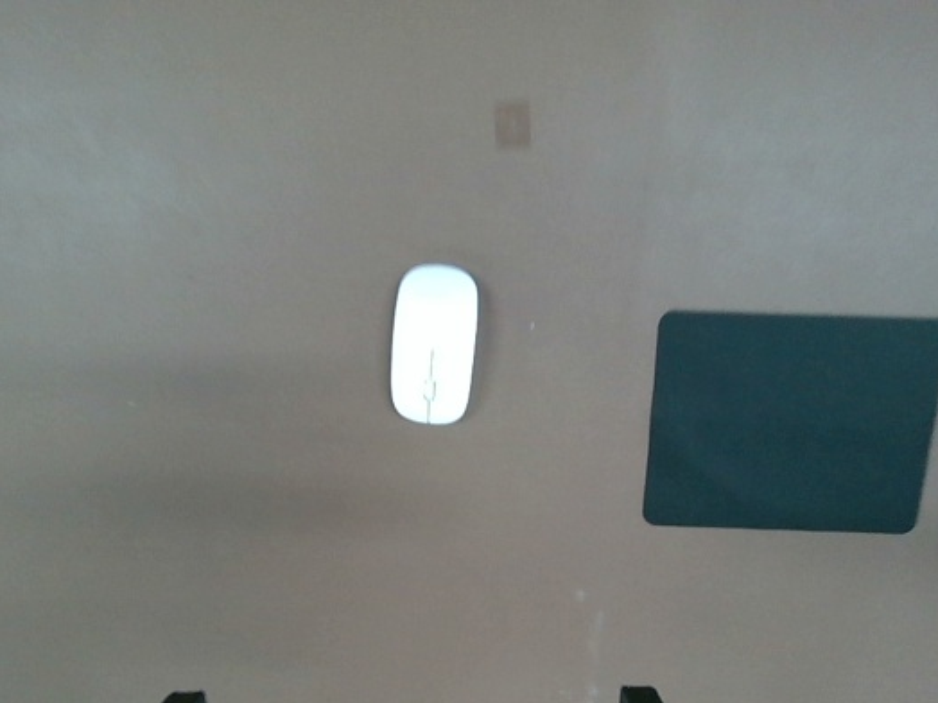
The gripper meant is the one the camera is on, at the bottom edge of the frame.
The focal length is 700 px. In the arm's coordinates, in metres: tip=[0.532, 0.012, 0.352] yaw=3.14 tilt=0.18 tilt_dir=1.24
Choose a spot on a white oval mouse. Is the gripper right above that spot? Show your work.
White oval mouse: at (438, 300)
Going straight down, the gripper lands at: (474, 397)
Gap right in the image ≈ -0.024 m
Gap up in the image ≈ 0.072 m
Image right, in the arm's axes = (cos(yaw), sin(yaw)) = (cos(3.14), sin(3.14)) = (-1.000, 0.002)
Image up, in the arm's axes = (-sin(yaw), cos(yaw)) = (-0.002, -1.000)
Move = gap right × image right + gap up × image up = -0.024 × (-1.000, 0.002) + 0.072 × (-0.002, -1.000) = (0.024, -0.072) m
Target = tip + move = (0.532, 0.012) + (0.024, -0.072) = (0.556, -0.060) m
Length of the move = √(0.024² + (-0.072)²) = 0.076 m
Lined up (within 0.02 m)? 0.076 ≥ 0.02, so no
